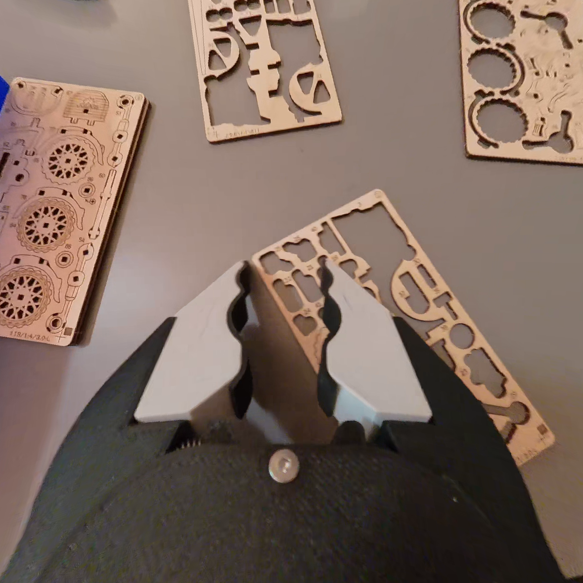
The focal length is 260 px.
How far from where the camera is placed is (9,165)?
0.520 ft

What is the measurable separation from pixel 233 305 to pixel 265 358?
0.055 metres

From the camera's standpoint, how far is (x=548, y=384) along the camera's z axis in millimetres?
142

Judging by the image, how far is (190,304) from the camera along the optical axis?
0.329 ft

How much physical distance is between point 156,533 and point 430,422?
0.196 feet

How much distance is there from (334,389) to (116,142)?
19.6cm

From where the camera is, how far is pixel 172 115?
173 millimetres

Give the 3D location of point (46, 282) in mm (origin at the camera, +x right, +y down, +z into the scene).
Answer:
(-140, -6, 145)

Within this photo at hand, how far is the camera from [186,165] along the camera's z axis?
16.6cm

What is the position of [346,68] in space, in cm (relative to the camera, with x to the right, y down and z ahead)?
(3.9, -15.7, 18.0)

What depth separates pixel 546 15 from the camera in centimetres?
18.4

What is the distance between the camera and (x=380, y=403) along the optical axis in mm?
66

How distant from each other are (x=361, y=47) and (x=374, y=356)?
0.222 m

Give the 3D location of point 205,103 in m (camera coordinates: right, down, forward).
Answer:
(-0.058, -0.125, 0.170)

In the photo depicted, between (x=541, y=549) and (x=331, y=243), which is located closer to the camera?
(x=541, y=549)

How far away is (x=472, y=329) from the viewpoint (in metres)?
0.146

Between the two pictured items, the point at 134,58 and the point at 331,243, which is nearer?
the point at 331,243

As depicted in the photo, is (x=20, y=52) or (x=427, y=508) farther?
(x=20, y=52)

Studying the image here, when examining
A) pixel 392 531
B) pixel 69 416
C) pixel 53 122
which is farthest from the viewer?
pixel 53 122

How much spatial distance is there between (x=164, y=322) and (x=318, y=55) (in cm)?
20.9

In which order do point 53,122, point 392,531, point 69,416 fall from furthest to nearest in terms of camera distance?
1. point 53,122
2. point 69,416
3. point 392,531

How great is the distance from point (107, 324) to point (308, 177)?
150 millimetres

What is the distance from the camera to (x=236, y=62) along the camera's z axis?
0.578 feet
